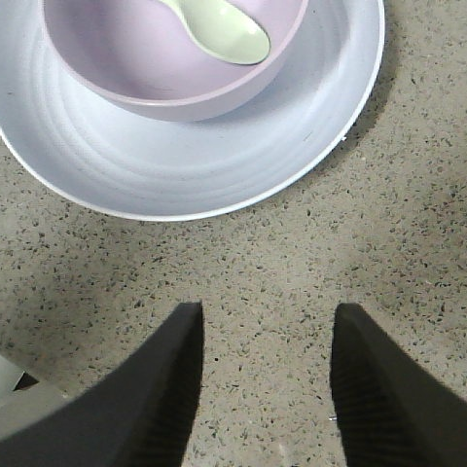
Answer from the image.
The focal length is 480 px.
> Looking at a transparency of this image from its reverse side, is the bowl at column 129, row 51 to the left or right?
right
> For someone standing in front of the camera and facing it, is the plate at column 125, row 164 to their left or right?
right
